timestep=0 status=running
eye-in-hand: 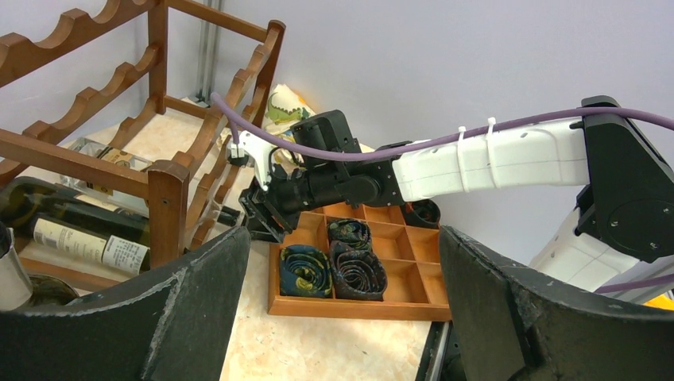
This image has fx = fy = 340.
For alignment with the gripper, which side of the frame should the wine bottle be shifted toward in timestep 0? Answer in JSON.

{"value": "right"}

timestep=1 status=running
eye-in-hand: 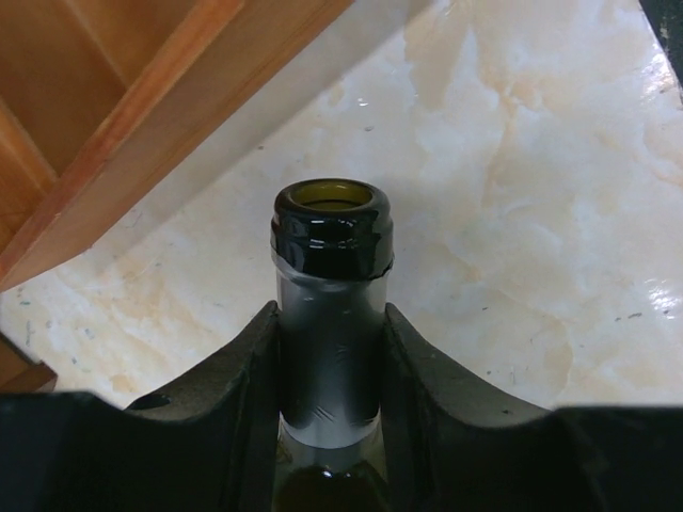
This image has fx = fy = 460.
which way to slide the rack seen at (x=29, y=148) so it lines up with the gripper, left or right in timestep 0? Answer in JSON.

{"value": "right"}

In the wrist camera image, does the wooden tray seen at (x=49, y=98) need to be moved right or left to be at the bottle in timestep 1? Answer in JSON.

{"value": "right"}

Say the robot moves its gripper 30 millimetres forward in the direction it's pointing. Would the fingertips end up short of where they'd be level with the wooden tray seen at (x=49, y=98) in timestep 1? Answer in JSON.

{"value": true}

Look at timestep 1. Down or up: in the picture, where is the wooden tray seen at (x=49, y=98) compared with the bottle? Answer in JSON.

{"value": "up"}

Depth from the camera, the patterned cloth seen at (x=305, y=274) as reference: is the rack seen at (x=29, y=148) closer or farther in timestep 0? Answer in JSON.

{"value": "closer"}

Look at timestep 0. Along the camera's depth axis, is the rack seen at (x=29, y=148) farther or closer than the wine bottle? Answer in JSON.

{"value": "closer"}

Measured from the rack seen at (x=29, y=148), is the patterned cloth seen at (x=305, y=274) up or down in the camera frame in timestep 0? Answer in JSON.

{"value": "down"}

